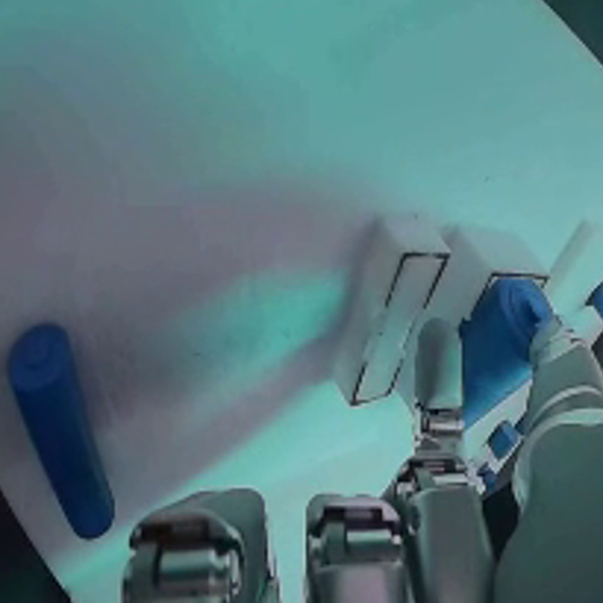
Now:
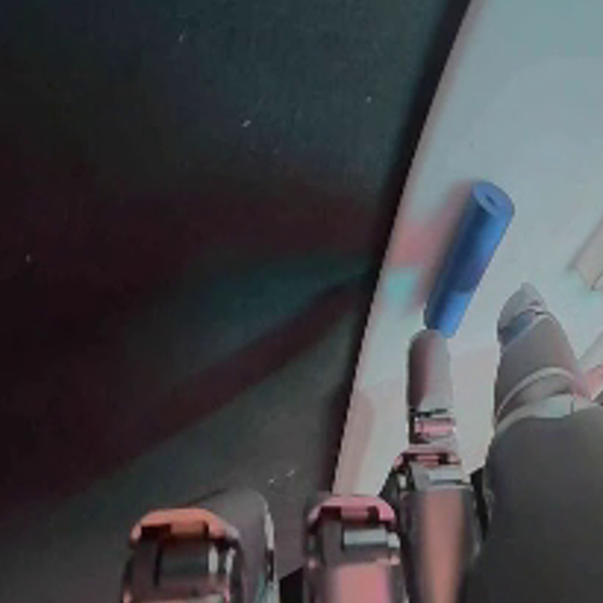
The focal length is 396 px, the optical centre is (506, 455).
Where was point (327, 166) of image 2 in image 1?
moved
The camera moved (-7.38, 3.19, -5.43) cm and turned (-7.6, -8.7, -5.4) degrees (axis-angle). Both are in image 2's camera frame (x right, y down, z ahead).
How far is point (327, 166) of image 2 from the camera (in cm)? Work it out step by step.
In image 1: it moved, so can't triangulate
Depth ≈ 8.2 cm
